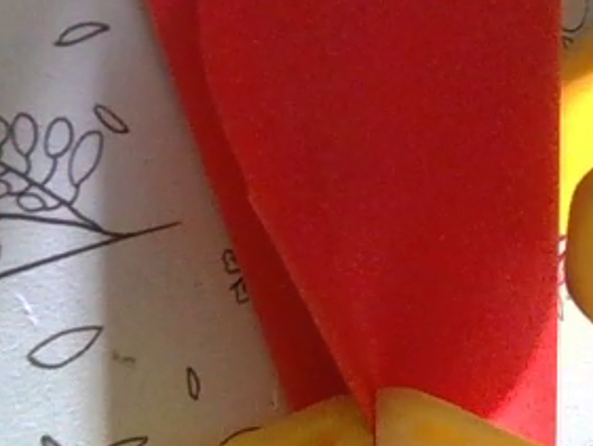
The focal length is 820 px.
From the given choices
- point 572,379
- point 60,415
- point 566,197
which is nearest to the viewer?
point 60,415

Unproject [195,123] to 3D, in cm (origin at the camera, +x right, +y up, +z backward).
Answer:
(-1.0, 1.0, -8.0)

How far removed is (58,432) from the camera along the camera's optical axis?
7.6 centimetres

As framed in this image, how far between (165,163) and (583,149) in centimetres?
5.7

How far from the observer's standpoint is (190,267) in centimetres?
8.3

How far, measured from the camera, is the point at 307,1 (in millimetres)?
81

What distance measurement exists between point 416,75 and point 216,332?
3.5 cm

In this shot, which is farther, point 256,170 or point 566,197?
point 566,197

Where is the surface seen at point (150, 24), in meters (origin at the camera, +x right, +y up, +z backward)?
(-0.013, 0.018, -0.076)

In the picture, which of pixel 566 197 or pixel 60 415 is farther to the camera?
pixel 566 197

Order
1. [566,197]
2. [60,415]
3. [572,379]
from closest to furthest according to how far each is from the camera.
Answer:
[60,415], [566,197], [572,379]

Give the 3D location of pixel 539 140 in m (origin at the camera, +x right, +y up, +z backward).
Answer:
(0.030, 0.010, -0.099)

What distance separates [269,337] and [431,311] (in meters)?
0.02

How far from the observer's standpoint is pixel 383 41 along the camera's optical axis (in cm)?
8.7

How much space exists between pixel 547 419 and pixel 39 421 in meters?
0.07

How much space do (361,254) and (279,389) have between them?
17mm

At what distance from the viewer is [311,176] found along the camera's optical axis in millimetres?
85

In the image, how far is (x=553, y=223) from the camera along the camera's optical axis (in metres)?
0.10

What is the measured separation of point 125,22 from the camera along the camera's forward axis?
0.243ft

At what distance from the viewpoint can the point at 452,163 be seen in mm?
94

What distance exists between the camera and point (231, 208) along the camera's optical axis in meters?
0.08
